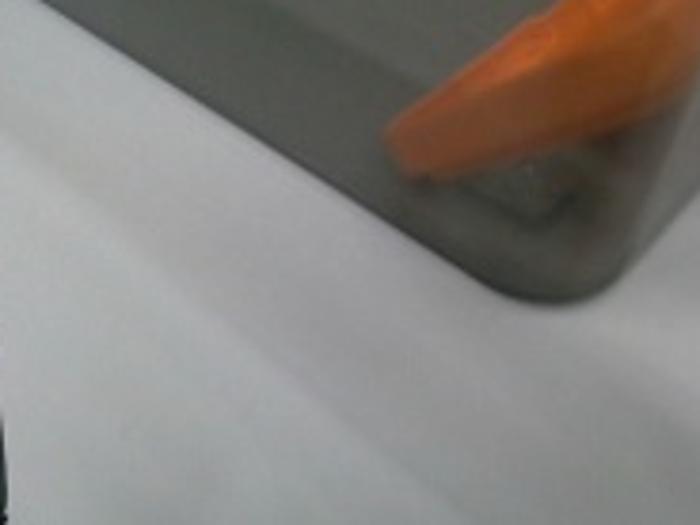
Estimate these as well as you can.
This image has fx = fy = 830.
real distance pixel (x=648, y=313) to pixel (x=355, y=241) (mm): 62
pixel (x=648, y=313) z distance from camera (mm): 169
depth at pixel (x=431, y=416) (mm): 155
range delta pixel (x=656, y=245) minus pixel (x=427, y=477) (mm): 33
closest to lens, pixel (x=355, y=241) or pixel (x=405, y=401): pixel (x=405, y=401)
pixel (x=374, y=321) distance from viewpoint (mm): 168
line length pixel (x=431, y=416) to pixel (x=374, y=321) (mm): 24
